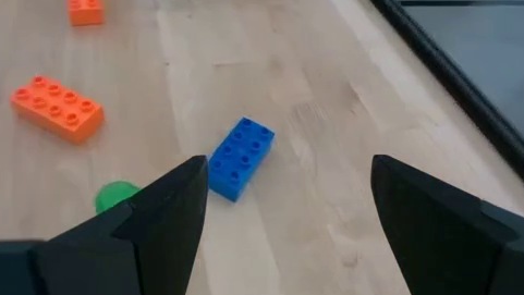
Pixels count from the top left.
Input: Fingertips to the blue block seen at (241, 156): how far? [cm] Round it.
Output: The blue block seen at (241, 156) sits 16 centimetres from the gripper's fingertips.
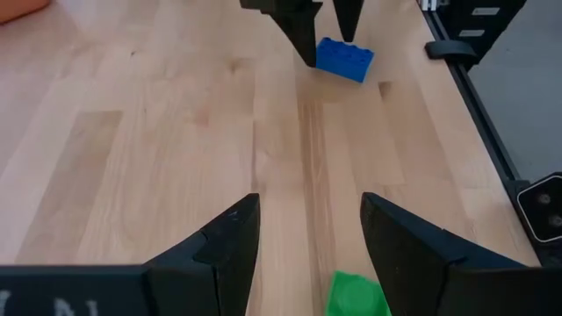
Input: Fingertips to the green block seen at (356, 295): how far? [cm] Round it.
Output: The green block seen at (356, 295) sits 10 centimetres from the gripper's fingertips.
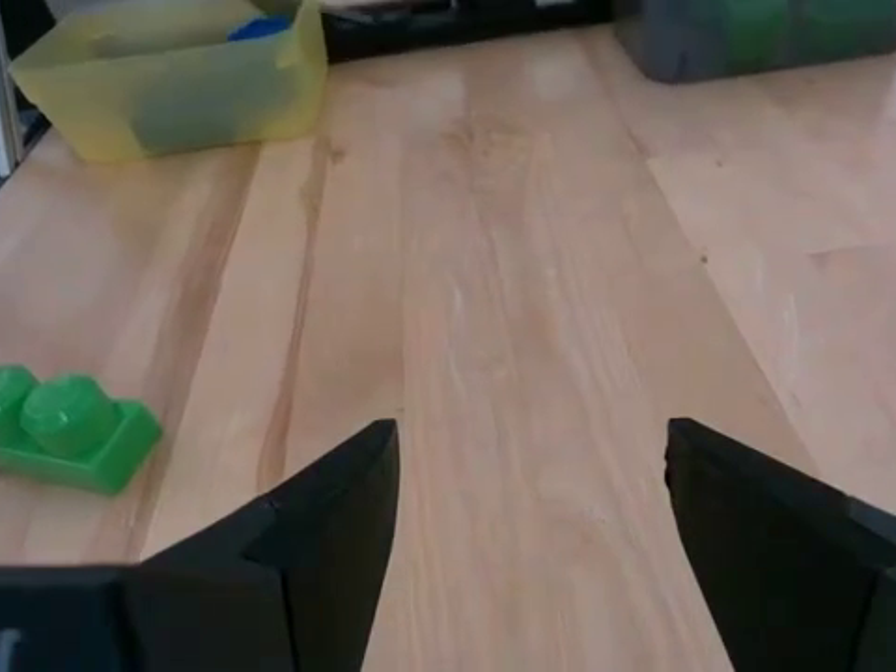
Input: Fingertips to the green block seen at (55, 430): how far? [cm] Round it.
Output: The green block seen at (55, 430) sits 18 centimetres from the gripper's fingertips.
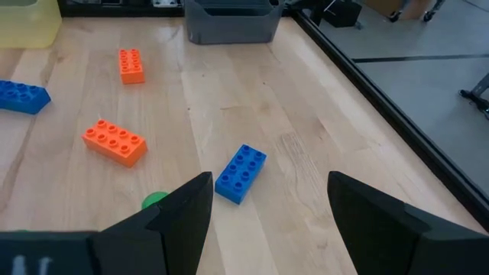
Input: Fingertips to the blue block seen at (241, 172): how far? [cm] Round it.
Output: The blue block seen at (241, 172) sits 16 centimetres from the gripper's fingertips.
